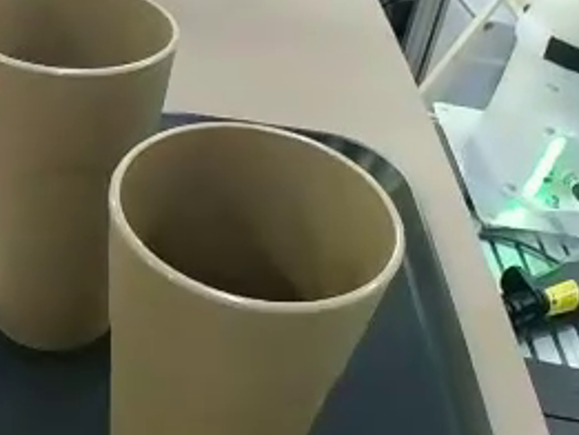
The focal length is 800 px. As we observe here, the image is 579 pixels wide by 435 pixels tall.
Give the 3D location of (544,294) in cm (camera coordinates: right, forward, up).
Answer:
(21.6, 65.4, -6.1)

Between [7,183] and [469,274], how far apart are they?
0.969 feet

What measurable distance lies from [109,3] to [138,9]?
0.048 ft

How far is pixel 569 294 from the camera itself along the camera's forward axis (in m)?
0.66

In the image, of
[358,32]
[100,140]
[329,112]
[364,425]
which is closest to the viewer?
[100,140]

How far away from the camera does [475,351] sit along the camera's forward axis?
43.7 centimetres

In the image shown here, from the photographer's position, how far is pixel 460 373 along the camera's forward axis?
424 millimetres

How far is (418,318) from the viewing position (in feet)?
1.52

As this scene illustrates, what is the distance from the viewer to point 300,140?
26.4 cm

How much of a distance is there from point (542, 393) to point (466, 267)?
0.601 ft

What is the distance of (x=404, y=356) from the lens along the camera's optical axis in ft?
1.43

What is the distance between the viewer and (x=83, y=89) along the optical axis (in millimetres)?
272

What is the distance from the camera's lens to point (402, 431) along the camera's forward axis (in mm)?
392

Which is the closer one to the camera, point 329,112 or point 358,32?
point 329,112

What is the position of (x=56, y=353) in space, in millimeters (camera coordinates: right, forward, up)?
(-111, 370, -65)

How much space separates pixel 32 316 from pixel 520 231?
0.53m

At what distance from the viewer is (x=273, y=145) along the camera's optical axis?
10.44 inches

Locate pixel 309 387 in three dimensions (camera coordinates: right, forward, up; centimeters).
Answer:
(0.6, 23.0, -4.9)

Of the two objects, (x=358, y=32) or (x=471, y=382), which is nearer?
(x=471, y=382)

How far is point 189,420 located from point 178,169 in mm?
80

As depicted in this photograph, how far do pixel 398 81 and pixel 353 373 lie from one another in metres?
0.34

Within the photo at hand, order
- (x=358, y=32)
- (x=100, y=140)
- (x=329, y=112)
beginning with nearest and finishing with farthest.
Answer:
(x=100, y=140), (x=329, y=112), (x=358, y=32)
